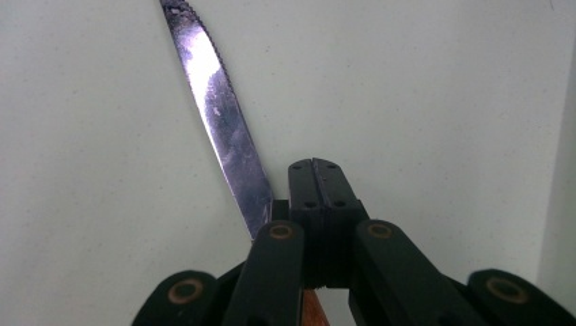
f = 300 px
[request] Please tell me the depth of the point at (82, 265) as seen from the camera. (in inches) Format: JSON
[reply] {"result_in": 4.2}
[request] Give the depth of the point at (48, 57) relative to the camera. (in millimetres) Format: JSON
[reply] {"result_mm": 118}
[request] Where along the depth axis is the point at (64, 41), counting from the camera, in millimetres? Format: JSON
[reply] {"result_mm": 120}
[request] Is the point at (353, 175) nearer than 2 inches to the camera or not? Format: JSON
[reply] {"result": false}
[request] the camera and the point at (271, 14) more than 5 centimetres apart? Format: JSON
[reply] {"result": true}
